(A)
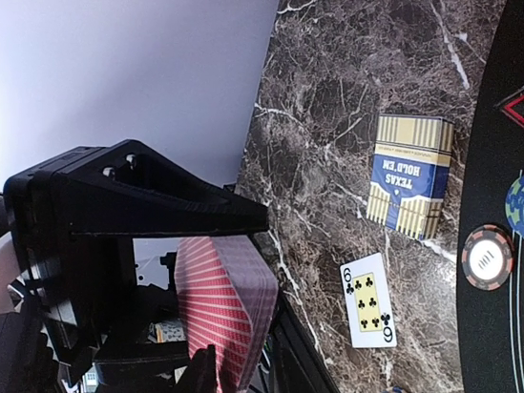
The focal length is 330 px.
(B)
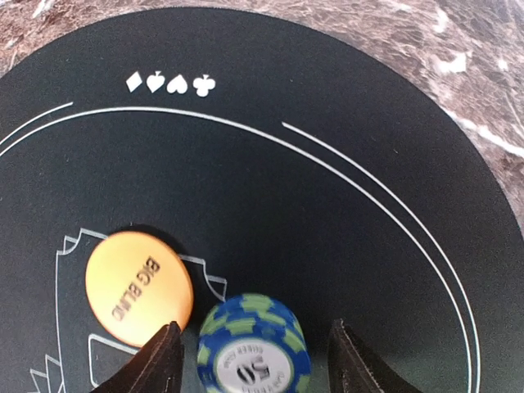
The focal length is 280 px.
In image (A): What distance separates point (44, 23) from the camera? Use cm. 38.2 cm
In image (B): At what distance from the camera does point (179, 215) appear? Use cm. 10.4 cm
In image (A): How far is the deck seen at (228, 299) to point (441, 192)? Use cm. 19.1 cm
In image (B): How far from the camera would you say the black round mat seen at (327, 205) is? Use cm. 10.1 cm
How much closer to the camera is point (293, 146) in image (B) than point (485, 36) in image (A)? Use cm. 7.6 cm
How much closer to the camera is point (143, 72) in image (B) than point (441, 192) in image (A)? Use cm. 11.2 cm
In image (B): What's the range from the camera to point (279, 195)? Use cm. 10.2 cm
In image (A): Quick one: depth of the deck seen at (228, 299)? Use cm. 9.8 cm
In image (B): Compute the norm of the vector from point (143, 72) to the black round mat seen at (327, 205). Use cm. 9.5 cm
